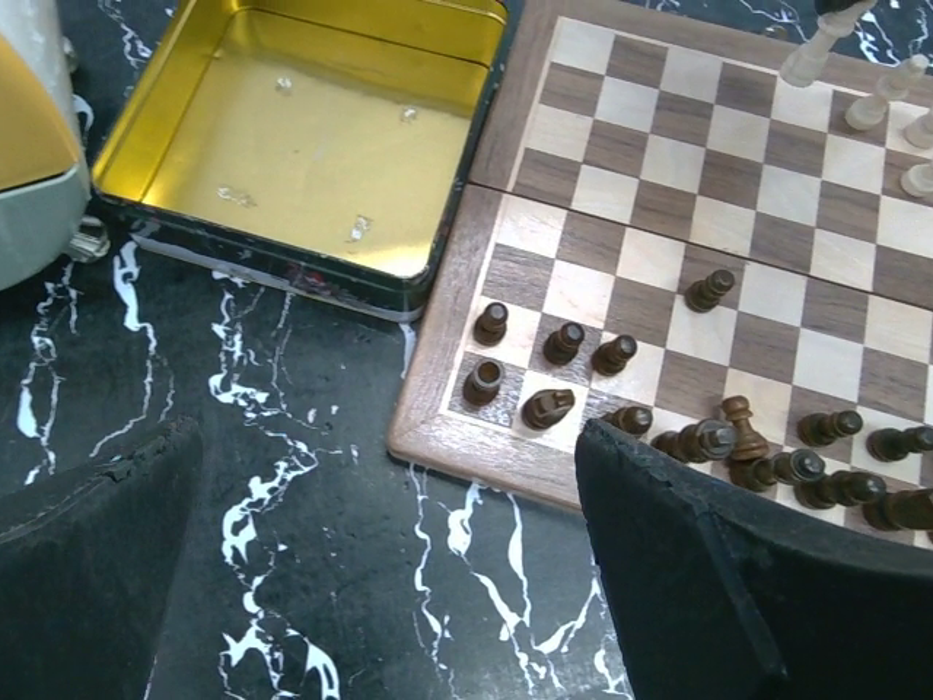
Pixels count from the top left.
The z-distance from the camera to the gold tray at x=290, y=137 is 36.1 cm.
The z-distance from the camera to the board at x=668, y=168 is 32.8 cm.
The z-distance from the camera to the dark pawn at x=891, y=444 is 27.6 cm.
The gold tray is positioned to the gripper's left.
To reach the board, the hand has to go right.
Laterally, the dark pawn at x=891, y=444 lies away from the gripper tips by 22.2 cm to the right.
